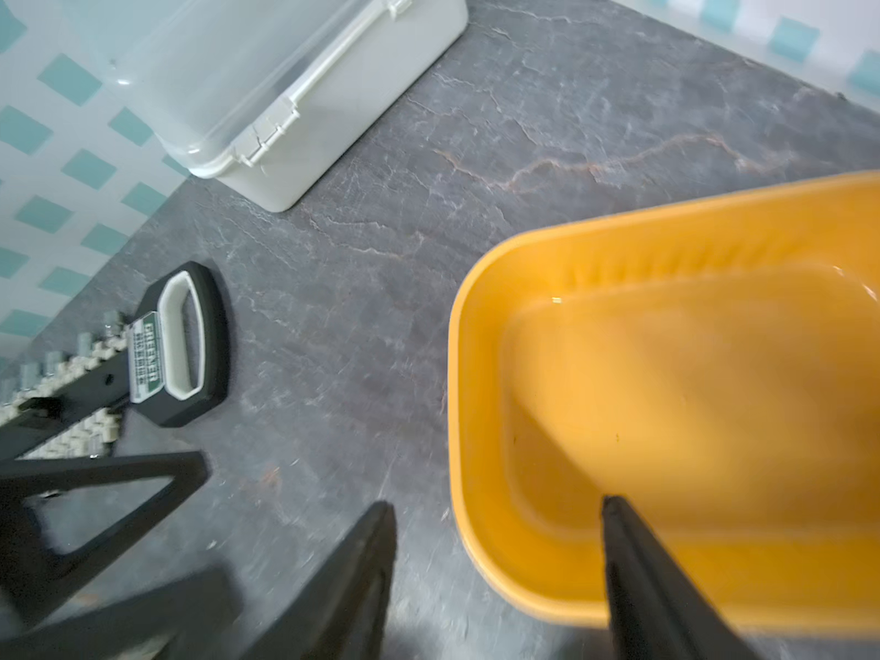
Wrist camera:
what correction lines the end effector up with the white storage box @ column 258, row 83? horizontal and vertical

Left: 17.3 centimeters, up: 11.1 centimeters.

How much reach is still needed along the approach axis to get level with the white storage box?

Around 24.4 centimeters.

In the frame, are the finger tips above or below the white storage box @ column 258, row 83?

Below.

